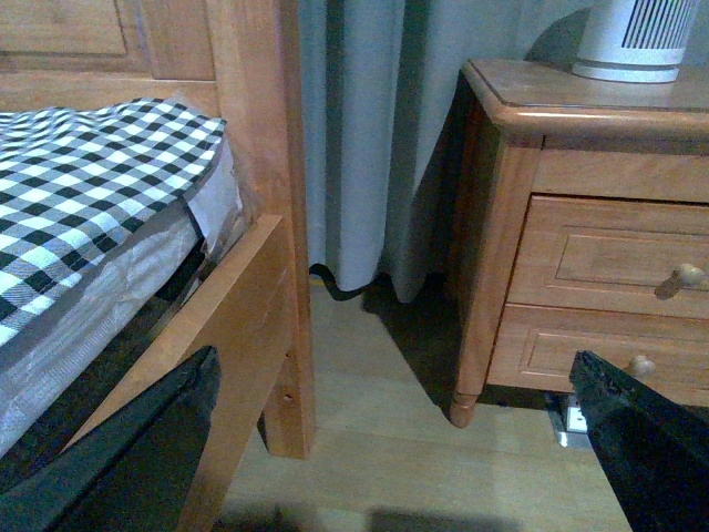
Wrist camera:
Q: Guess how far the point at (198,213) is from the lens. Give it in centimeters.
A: 31.7 centimeters
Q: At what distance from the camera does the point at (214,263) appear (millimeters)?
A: 348 millimeters
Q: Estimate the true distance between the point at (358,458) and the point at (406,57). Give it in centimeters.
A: 63.7 centimeters
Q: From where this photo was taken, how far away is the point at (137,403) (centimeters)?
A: 7.9 centimeters
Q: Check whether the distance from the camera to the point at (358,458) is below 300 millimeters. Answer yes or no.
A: no
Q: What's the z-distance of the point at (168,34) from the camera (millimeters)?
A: 356 millimeters
